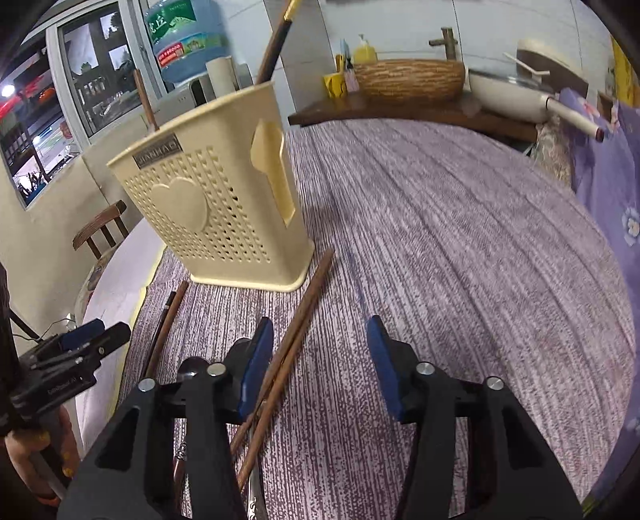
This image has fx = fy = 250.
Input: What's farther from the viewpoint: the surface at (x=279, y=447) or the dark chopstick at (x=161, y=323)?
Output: dark chopstick at (x=161, y=323)
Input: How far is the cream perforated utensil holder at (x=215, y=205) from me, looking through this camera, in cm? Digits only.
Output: 14.8
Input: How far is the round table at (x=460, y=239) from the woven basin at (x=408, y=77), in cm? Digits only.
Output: 57.8
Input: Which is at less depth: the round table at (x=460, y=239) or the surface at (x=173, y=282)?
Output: round table at (x=460, y=239)
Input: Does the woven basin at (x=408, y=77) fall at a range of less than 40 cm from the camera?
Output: no
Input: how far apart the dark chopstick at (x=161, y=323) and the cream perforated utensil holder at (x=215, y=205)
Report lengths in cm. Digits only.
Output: 15.0
